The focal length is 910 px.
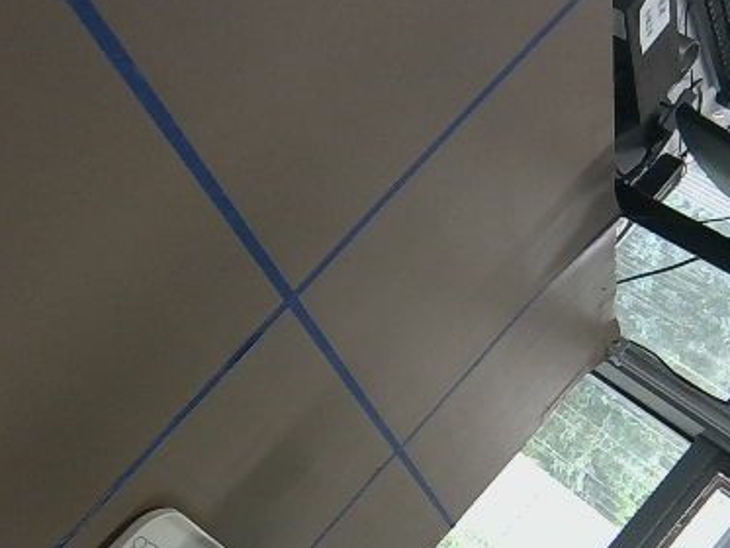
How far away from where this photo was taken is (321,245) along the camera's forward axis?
69.9 cm

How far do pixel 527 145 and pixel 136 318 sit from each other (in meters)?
0.43

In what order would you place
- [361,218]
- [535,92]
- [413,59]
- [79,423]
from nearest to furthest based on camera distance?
[79,423]
[413,59]
[361,218]
[535,92]

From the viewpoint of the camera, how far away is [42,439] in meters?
0.58

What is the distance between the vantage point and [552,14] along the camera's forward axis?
29.98 inches

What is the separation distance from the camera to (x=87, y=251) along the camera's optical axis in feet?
1.73

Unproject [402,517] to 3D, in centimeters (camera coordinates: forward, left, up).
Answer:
(117.5, -4.9, -31.9)

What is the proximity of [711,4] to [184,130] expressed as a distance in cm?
88.7

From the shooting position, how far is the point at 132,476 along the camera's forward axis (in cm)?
68.2

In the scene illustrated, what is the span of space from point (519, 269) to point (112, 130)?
0.59 m

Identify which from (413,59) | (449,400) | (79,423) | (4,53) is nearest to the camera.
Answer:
(4,53)

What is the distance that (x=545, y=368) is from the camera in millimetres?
1261

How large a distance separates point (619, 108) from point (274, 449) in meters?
0.61

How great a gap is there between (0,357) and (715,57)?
3.683 ft

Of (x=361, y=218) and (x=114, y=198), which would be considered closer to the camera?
(x=114, y=198)

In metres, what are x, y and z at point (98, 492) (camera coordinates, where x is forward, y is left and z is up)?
(0.661, 0.198, -0.163)

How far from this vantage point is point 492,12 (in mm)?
696

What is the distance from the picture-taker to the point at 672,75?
1162mm

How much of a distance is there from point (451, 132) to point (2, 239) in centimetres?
38.7

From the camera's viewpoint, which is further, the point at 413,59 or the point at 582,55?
the point at 582,55

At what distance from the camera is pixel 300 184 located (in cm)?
64.1

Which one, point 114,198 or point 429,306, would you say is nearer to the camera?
point 114,198

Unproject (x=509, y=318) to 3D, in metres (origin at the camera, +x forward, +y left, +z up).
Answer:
(1.060, -0.167, -0.052)
